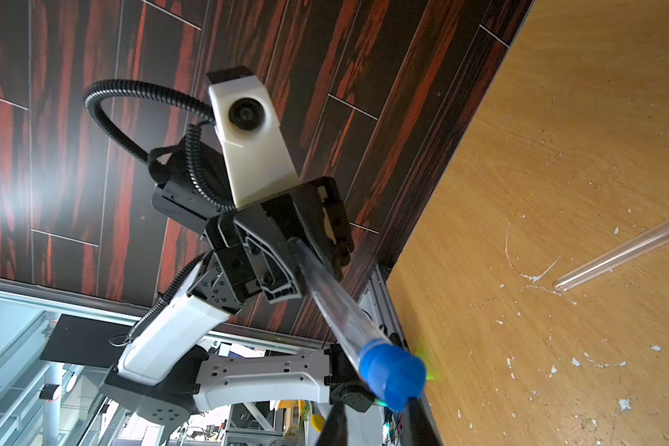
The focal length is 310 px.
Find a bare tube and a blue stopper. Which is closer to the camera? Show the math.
Bare tube: pixel (642, 246), depth ≈ 28.7 cm
Blue stopper: pixel (392, 377), depth ≈ 10.1 cm
Depths: 10.1 < 28.7
Closer: blue stopper
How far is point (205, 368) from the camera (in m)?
0.455
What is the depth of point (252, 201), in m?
0.210
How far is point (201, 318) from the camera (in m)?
0.357
